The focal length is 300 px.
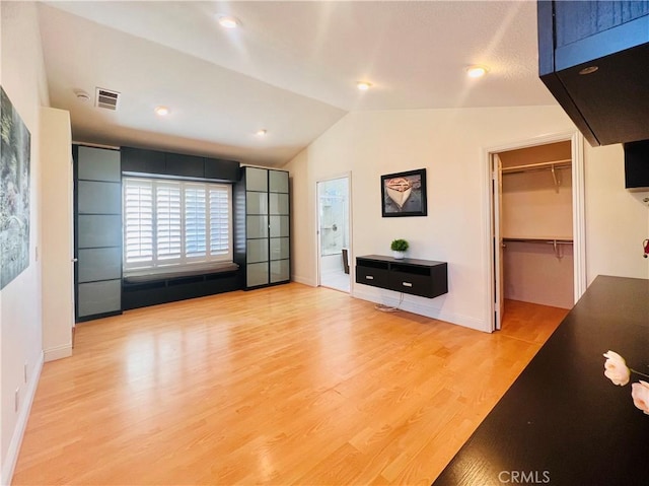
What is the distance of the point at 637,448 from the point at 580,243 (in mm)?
2781

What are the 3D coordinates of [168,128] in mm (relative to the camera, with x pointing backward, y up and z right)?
(-4422, 1687, -2291)

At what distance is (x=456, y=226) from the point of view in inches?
142

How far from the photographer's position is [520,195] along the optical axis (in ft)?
14.6

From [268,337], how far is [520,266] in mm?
3853

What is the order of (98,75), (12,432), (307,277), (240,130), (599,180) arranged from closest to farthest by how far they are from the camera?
(12,432)
(599,180)
(98,75)
(240,130)
(307,277)

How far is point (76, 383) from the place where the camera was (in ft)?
7.96

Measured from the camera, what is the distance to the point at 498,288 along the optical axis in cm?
349

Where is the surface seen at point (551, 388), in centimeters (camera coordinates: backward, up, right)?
(-82, -39, 62)

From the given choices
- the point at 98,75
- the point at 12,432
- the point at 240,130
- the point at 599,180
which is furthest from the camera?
the point at 240,130

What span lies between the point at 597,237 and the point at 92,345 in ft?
16.4

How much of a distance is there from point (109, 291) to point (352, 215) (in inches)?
145

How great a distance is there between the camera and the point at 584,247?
2713 millimetres

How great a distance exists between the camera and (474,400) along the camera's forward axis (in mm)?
2117

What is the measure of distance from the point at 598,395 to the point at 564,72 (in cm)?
79

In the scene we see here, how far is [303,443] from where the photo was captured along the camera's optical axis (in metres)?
1.74

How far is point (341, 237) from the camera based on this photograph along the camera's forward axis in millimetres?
7801

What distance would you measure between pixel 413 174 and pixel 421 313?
185 cm

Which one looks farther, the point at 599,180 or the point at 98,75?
the point at 98,75

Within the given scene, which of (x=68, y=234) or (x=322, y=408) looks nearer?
(x=322, y=408)

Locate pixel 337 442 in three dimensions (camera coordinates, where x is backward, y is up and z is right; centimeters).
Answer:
(-174, -115, 7)

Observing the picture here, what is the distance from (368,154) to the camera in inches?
181

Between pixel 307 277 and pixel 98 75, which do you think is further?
pixel 307 277
